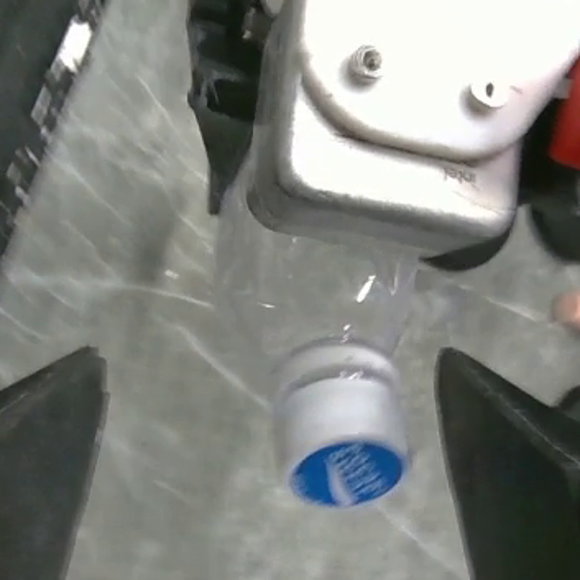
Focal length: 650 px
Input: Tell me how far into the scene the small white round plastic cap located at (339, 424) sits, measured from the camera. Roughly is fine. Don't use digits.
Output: Thirteen centimetres.
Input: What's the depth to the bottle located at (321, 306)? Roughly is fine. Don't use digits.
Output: Sixteen centimetres.
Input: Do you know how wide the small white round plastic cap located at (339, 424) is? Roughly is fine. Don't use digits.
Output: Three centimetres.
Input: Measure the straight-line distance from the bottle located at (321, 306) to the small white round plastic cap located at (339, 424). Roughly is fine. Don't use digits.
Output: Three centimetres.
